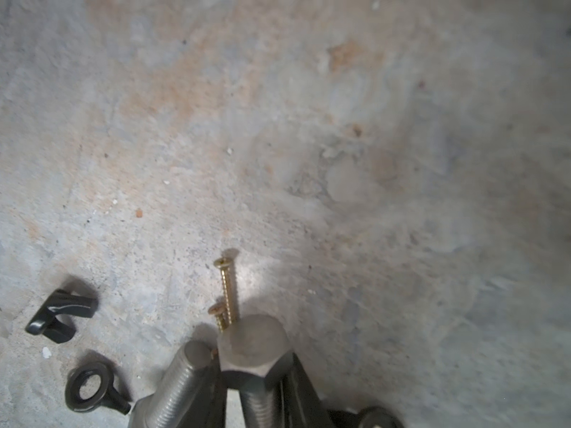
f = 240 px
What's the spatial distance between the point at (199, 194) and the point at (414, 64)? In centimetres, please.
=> Roughly 7.4 centimetres.
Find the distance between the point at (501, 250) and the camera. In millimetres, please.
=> Approximately 75 millimetres.
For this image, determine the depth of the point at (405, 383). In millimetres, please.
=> Close to 87 millimetres.
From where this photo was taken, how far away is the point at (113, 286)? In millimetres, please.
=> The depth is 103 millimetres.
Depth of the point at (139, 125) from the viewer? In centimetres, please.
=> The point at (139, 125) sits about 8.6 centimetres away.
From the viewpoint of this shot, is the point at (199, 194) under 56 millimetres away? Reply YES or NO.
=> NO
